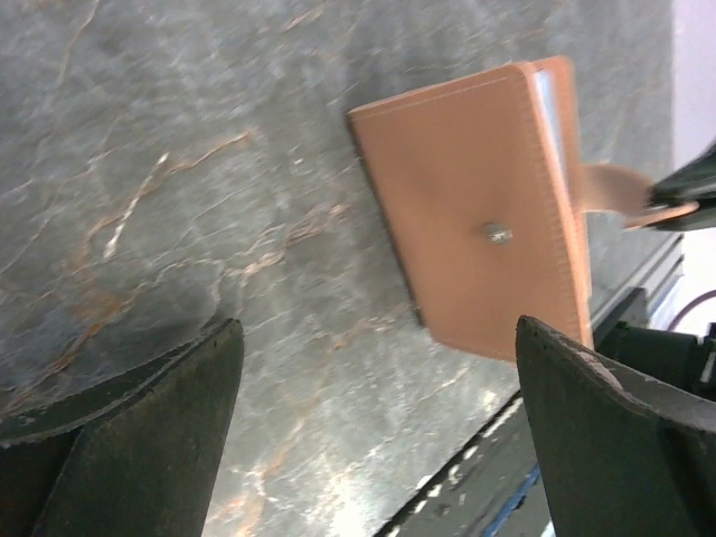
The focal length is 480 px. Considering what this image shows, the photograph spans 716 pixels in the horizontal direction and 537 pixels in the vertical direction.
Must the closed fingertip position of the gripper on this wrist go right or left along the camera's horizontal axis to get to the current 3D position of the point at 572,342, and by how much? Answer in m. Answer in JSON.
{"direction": "right", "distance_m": 0.047}

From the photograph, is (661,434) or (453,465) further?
(453,465)

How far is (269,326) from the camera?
16.5cm

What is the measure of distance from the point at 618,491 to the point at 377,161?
0.446ft

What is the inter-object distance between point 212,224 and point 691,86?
2.041 ft

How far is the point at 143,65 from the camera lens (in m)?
0.132

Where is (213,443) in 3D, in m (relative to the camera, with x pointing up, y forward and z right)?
(-0.044, 0.124, -0.037)

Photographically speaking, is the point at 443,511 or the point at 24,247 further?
the point at 443,511

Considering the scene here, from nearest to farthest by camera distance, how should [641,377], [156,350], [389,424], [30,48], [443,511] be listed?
[641,377], [30,48], [156,350], [389,424], [443,511]

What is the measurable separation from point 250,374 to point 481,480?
0.579 ft

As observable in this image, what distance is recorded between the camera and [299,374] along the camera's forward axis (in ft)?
0.575

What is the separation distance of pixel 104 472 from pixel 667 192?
6.43 inches

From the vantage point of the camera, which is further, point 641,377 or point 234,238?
point 234,238

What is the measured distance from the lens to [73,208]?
12.2 centimetres

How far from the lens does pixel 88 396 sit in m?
0.091

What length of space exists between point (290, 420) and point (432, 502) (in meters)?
0.110

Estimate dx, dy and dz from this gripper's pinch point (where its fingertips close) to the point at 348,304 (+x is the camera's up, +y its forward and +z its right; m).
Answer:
(0.005, 0.041, -0.010)

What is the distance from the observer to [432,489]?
240 millimetres

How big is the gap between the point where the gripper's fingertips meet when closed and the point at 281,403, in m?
0.048

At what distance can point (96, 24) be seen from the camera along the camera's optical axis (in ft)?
0.405

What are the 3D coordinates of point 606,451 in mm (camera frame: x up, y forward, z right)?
(-34, 87, 46)

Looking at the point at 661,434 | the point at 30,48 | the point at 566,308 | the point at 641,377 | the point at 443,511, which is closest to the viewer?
the point at 661,434

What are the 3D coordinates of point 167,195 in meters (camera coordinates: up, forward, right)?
(0.021, 0.138, -0.053)

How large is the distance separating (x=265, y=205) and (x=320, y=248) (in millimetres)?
28

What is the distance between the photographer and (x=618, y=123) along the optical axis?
0.403 m

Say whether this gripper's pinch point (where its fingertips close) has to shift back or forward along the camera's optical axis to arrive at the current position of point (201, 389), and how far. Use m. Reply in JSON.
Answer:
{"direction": "back", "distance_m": 0.032}

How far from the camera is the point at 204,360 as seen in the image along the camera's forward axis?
11.9cm
